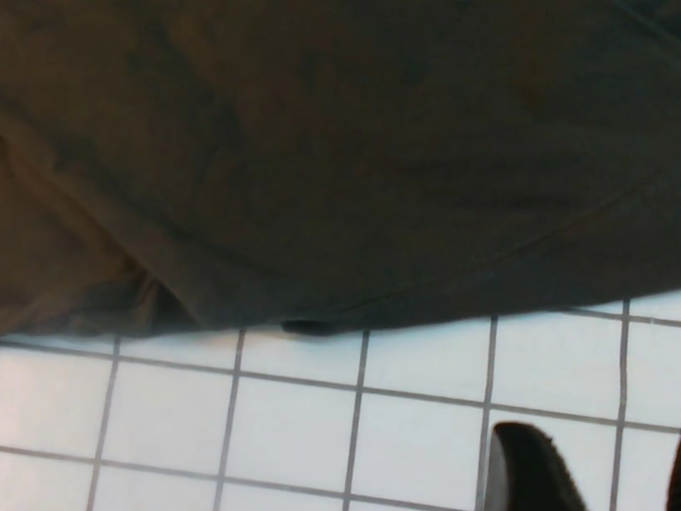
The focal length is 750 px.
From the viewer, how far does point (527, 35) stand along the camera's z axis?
0.308m

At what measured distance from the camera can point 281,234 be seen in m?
0.297

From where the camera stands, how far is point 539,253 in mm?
291

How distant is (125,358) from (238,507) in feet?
0.238

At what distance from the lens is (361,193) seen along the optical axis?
0.299 metres

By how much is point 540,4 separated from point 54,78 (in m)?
0.203

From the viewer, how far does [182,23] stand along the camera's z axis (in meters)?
0.318

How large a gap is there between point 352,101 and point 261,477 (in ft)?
0.504

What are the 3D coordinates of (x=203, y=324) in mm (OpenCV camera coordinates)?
(-54, 27, 292)

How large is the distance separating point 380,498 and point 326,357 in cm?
5.6

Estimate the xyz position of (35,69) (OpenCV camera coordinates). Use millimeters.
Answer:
(-128, -78, 318)

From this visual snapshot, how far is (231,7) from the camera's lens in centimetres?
31.8

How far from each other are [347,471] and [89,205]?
0.148 metres

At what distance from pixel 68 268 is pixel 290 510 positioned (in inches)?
5.09

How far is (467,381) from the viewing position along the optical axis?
11.22 inches

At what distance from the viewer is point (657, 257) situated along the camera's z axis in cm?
28.9

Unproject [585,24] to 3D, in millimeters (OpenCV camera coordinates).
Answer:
(99, -93, 308)

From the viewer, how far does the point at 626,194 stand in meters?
0.294
